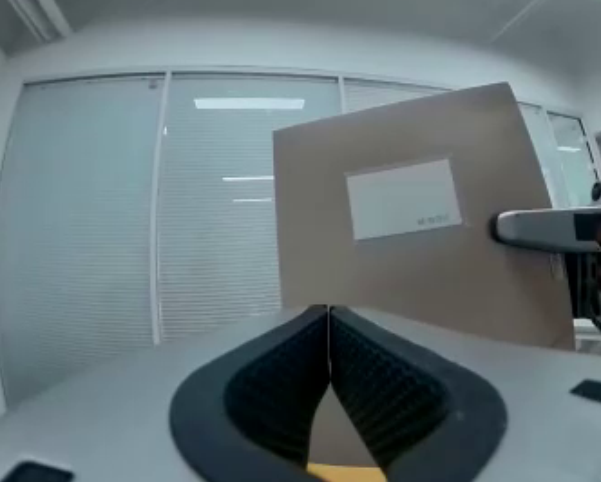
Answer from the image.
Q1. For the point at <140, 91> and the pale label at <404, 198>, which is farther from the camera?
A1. point at <140, 91>

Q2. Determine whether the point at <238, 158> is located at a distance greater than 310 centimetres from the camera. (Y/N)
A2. N

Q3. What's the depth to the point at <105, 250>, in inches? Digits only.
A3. 54.6

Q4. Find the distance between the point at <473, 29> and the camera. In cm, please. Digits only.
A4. 183.7

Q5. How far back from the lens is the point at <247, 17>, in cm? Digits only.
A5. 151.8

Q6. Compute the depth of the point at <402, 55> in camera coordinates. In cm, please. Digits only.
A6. 171.0

